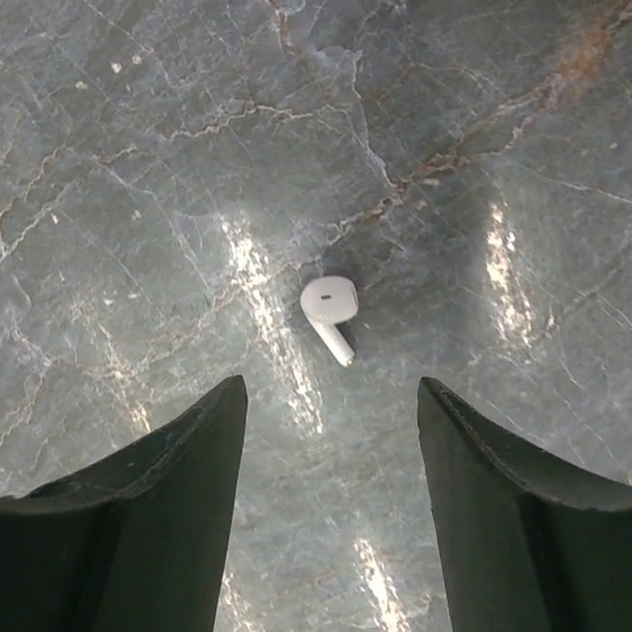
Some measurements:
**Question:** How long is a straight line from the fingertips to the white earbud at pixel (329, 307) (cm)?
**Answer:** 2.7

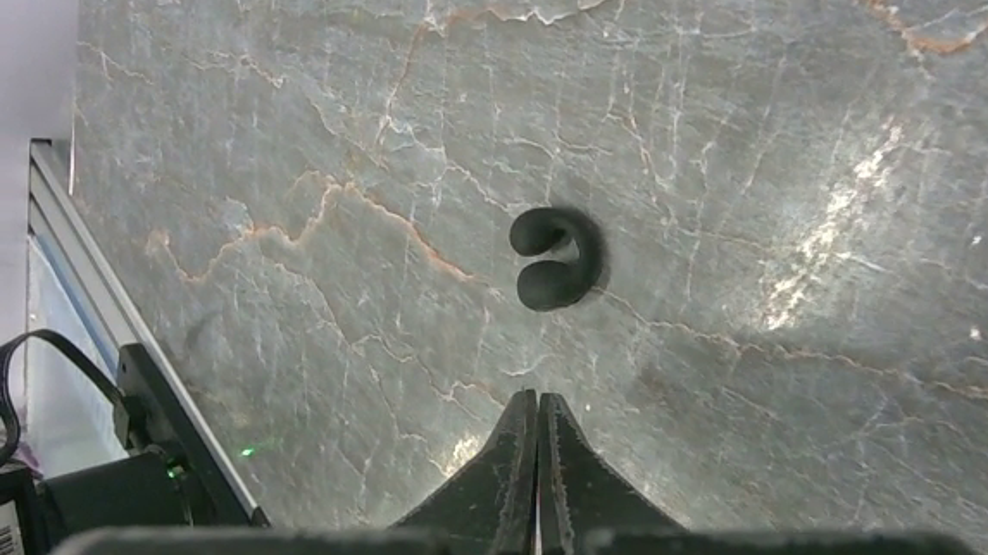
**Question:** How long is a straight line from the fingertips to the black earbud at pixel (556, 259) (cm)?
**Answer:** 4.8

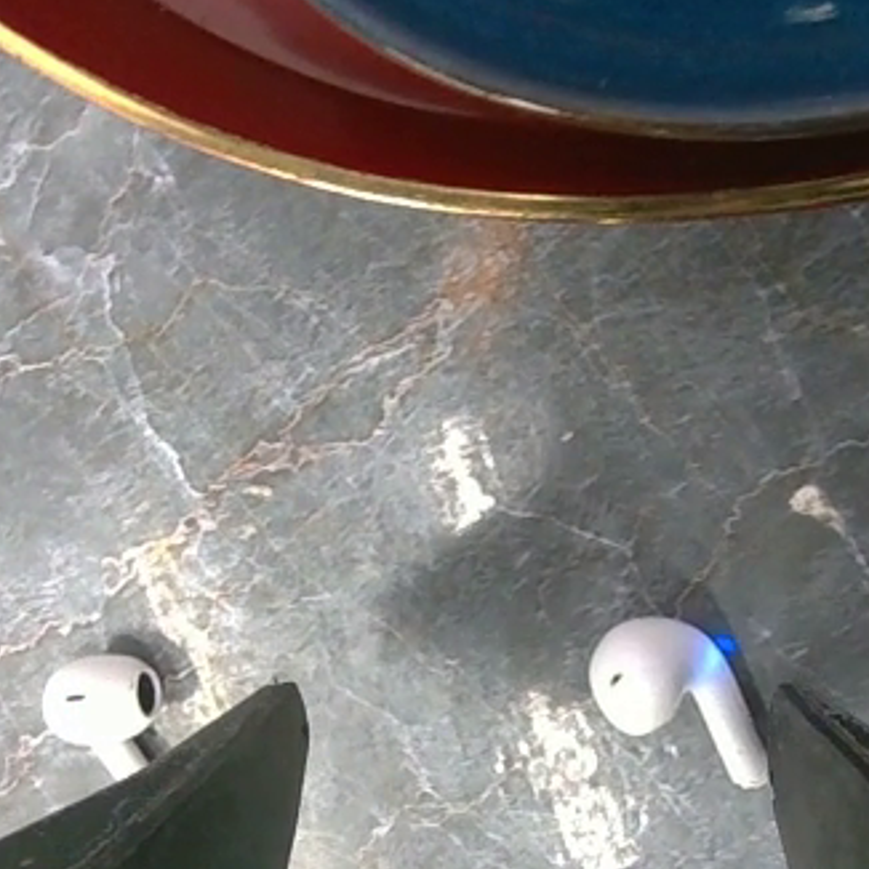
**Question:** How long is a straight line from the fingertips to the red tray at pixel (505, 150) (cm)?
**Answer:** 7.5

